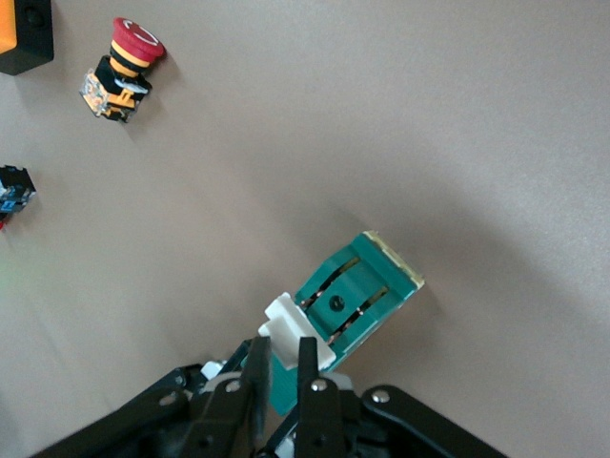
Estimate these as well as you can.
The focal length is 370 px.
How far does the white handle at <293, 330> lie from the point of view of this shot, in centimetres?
16.3 centimetres
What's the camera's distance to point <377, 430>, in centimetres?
10.4 centimetres
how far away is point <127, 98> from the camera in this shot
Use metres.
0.304 metres
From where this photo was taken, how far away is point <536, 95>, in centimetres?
18.9 centimetres
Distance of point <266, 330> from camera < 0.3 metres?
yes
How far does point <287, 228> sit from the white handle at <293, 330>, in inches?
4.1 inches
